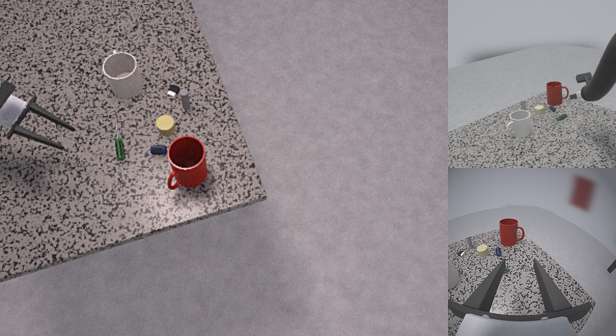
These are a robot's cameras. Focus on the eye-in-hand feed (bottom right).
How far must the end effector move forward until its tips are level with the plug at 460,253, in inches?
6.3 inches
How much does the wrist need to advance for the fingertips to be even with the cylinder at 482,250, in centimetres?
16.3 centimetres
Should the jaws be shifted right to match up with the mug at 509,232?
no
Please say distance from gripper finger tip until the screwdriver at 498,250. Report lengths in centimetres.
21.1 centimetres
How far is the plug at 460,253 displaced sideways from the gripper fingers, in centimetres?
27.8 centimetres to the left
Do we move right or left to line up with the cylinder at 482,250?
left
